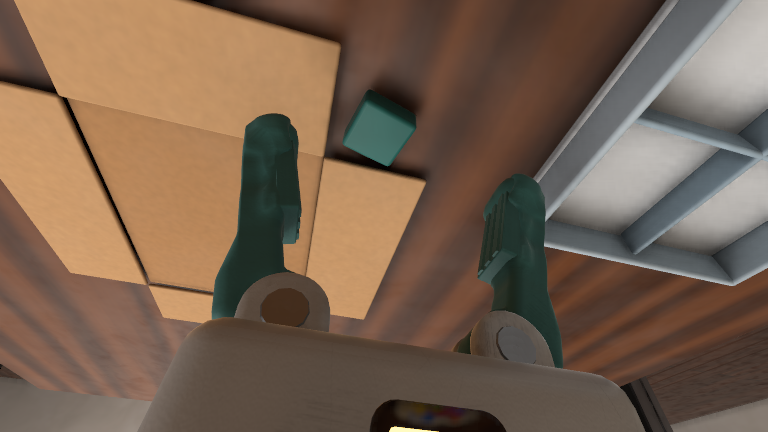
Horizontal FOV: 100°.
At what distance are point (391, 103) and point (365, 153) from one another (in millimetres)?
25

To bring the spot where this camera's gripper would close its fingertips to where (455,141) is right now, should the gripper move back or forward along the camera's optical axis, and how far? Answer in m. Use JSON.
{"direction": "forward", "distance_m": 0.041}

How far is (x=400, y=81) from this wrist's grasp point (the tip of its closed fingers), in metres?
0.05

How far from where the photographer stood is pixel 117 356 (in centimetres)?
38.5

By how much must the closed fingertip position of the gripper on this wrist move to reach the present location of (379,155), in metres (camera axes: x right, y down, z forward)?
(-0.008, -0.011, 0.033)

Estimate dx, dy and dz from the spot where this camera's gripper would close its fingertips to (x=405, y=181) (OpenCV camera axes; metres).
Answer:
(0.006, -0.001, 0.051)

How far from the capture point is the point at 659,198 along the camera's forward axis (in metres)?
0.18

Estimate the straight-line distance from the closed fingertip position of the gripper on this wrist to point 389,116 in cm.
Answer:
3.2

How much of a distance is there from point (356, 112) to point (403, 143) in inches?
0.99

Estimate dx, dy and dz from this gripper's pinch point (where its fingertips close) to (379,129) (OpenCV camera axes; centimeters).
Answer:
(-0.8, -2.1, 2.3)

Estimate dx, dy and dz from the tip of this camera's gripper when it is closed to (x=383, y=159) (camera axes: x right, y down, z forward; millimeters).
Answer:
(-6, -9, 35)

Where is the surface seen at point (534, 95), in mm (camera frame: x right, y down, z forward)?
(67, -53, 145)

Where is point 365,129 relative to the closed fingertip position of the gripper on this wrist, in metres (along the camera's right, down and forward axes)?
(-0.014, -0.021, 0.024)

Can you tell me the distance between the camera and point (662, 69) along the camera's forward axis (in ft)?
0.37

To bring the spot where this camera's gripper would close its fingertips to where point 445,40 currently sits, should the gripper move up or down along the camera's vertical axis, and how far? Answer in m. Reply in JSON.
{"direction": "up", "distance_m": 0.052}

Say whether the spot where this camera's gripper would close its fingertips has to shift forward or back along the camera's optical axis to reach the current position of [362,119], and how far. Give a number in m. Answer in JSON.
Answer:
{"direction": "forward", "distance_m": 0.020}

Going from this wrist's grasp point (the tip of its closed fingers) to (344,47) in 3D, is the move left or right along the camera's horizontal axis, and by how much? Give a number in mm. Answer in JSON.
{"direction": "left", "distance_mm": 22}

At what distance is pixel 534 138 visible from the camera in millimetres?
160

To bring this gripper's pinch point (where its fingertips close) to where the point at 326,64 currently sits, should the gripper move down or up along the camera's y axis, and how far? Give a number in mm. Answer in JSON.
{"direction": "up", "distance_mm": 43}

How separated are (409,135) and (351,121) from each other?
0.03m
